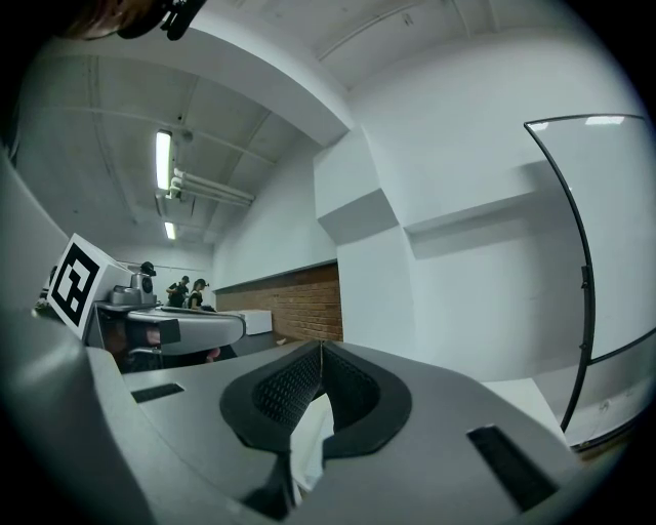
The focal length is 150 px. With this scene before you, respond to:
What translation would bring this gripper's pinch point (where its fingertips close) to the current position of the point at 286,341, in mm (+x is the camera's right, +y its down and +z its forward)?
(-356, 698, 1223)

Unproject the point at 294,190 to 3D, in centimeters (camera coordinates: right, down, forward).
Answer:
(-31.7, -74.1, 150.0)

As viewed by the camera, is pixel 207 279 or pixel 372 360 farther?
pixel 207 279

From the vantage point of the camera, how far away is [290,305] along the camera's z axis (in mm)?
1564

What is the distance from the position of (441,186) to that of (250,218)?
8.085 ft

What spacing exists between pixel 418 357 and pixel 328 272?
85.8 cm

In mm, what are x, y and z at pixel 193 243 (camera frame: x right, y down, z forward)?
(-4223, -584, 4046)

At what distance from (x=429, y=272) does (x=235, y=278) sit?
2.825 m

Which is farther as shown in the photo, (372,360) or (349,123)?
(349,123)

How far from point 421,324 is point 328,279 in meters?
0.755

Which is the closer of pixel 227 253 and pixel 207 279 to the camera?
pixel 227 253

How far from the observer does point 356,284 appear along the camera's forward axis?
83.9 centimetres

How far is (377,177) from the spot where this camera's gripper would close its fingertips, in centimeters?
73.2

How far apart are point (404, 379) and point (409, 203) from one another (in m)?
0.828

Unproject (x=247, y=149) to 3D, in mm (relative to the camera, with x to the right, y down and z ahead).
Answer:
(-1055, -1530, 1696)

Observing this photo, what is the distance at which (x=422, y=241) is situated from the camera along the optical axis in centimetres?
77.2

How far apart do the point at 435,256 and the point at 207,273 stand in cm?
566.7

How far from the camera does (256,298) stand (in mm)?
2156

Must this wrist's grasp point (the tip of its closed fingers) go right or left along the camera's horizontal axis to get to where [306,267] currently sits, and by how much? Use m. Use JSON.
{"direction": "left", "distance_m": 0.147}

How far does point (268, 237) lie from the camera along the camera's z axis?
1772 mm

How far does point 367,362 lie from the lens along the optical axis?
0.074m

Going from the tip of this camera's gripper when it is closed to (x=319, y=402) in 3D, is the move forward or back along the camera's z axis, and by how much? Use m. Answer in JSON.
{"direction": "forward", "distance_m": 0.360}

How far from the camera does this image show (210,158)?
1.715m

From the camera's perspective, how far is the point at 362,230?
2.669 feet

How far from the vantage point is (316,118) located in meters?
0.713

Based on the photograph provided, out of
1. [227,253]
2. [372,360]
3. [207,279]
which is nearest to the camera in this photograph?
[372,360]

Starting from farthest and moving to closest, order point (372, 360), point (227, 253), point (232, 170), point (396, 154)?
1. point (227, 253)
2. point (232, 170)
3. point (396, 154)
4. point (372, 360)
